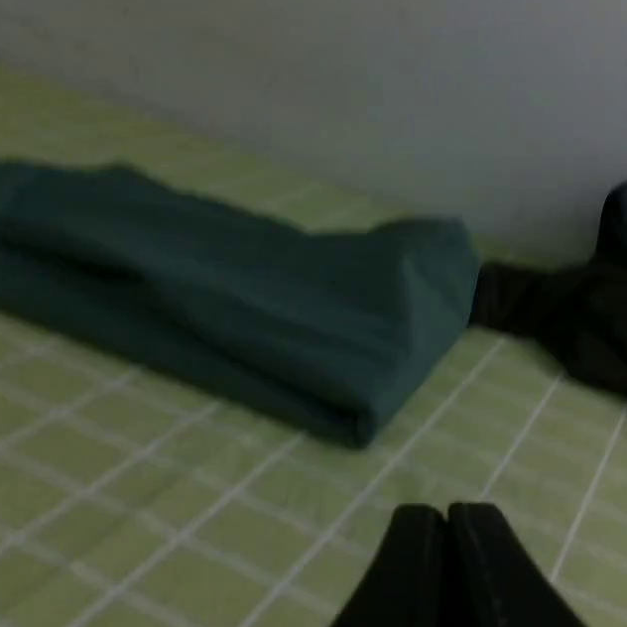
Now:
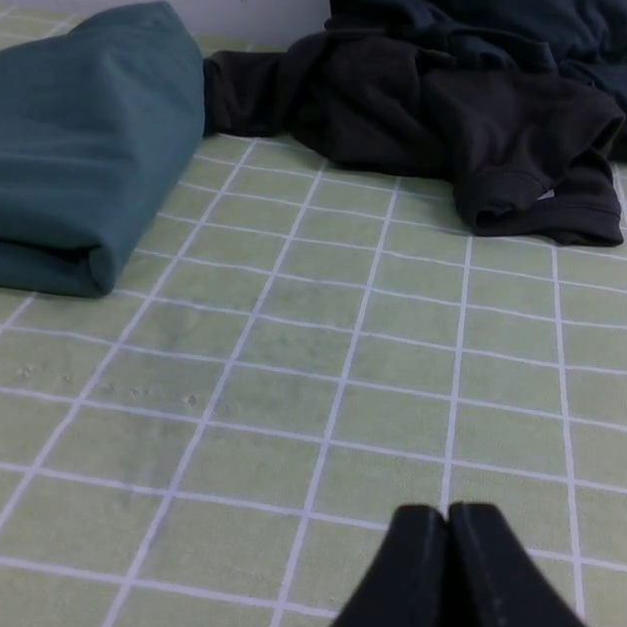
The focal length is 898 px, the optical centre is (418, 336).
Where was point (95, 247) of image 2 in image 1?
[364, 412]
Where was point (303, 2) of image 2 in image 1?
[568, 233]
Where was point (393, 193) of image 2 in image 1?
[622, 415]
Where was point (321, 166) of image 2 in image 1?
[560, 374]
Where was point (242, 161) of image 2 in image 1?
[490, 354]
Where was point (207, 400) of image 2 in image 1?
hidden
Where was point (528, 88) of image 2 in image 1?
out of view
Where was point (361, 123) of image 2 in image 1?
[605, 347]
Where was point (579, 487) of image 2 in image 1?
out of view
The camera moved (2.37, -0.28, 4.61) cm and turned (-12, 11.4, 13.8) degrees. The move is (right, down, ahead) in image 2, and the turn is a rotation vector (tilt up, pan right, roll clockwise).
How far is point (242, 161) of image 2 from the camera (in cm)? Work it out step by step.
Match in image 1: (490, 354)
Lens distortion: small
Without the rotation = (490, 354) rotated by (12, -11.4, -13.8) degrees = (291, 168)
Parallax in x = 291 - 242 = 49 px
Pixels from centre = 291 - 418 = -127 px
Depth = (focal length * move right - pixels from centre * move ahead) / parallax = (898 * 2.37 - (-127) * 4.61) / 49 = (2128.26 - (-585.47)) / 49 = 2713.73 / 49 = 55.4 cm
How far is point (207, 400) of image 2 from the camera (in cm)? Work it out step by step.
Match in image 1: hidden, so can't triangulate
Estimated depth ≈ 36.2 cm
